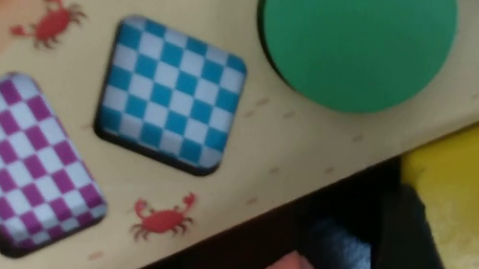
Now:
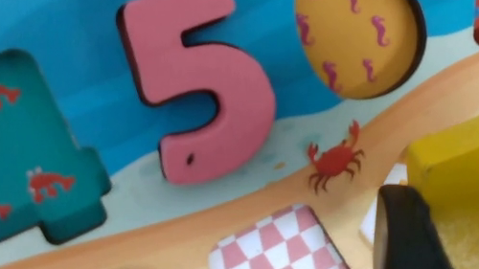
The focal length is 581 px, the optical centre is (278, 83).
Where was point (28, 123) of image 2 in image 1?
out of view
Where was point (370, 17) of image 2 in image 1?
out of view
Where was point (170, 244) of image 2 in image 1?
out of view
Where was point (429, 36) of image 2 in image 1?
out of view
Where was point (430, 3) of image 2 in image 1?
out of view
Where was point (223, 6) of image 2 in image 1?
out of view
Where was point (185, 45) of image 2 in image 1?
out of view
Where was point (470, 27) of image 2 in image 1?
out of view
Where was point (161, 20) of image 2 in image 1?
out of view
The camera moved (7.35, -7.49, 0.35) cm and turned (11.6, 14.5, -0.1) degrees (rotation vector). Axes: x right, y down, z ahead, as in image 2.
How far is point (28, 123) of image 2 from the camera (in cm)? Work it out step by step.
Same point in image 1: out of view, so can't triangulate
Depth by eye ≈ 12.4 cm
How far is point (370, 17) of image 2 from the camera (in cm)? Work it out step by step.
Same point in image 1: out of view, so can't triangulate
Depth by eye ≈ 14.3 cm
